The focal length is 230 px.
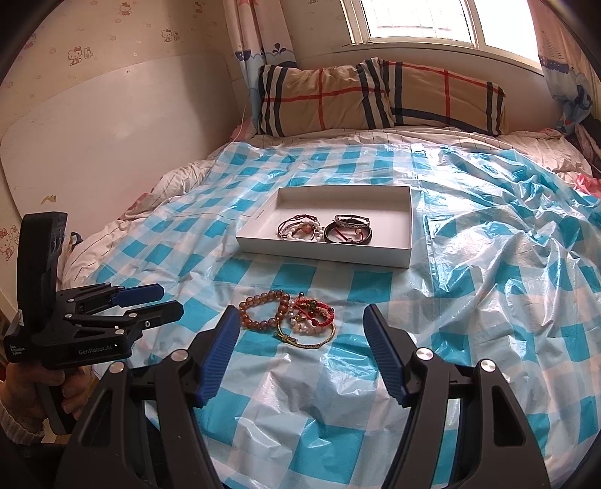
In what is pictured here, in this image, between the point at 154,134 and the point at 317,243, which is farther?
the point at 154,134

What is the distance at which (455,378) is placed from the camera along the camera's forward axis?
62mm

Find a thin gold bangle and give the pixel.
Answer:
(308, 340)

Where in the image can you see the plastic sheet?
(506,301)

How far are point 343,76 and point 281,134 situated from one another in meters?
0.413

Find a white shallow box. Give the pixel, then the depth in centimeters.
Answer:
(319, 256), 34.9 centimeters

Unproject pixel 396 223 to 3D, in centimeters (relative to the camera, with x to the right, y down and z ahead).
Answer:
(16.5, -5.1, 37.9)

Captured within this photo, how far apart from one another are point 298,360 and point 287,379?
2.4 cm

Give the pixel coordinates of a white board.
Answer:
(112,124)

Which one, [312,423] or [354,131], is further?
[354,131]

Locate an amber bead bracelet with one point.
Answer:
(262, 308)

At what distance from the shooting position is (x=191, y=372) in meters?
0.067

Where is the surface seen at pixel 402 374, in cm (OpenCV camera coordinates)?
(3.6, 4.3, 6.8)

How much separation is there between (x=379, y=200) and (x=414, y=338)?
0.292 metres

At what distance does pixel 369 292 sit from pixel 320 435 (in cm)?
18.5

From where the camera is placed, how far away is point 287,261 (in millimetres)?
369

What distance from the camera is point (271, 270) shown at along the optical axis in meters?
0.362

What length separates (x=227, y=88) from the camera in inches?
42.88

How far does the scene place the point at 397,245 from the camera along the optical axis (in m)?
0.339

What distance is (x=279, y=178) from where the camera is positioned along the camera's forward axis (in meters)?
0.683

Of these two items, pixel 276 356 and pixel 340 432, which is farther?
pixel 276 356

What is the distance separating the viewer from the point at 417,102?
72.9cm
